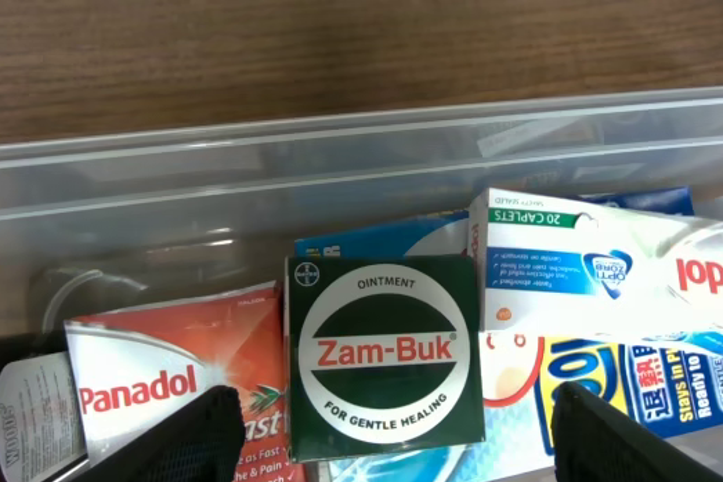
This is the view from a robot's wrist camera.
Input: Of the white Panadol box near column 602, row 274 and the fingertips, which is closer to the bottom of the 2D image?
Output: The fingertips.
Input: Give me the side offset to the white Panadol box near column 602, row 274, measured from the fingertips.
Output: Right: 0.075 meters.
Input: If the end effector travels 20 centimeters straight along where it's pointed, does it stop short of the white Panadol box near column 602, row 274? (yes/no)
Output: No.
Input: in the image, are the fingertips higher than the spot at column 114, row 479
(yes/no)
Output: Yes.
